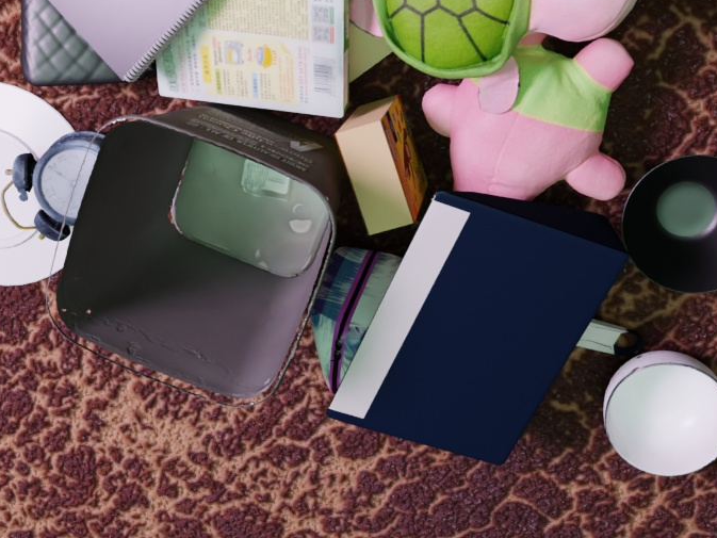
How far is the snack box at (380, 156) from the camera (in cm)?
84.5
